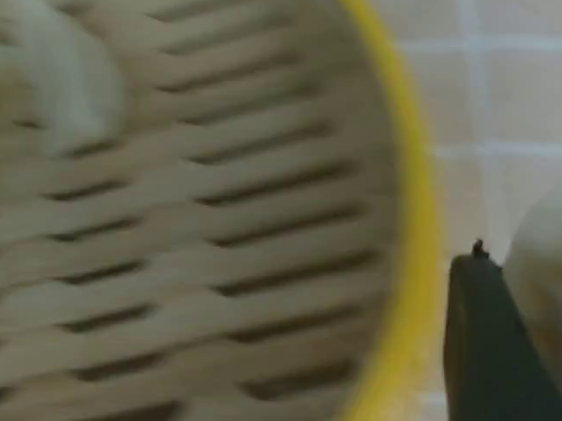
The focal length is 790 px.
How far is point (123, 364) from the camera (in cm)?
24.1
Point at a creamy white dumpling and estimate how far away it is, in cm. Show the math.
Position in the image: (70, 63)
Edge pixels: (28, 76), (109, 53)
Size in the image = √((109 − 28)² + (76 − 53)²) = 84 px
True size ≈ 2.9 cm
Distance from the camera = focal length × true size / size in the image = 790 × 2.9 / 84 = 27.3 cm
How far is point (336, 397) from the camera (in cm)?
22.3
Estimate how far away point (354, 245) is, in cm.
23.6
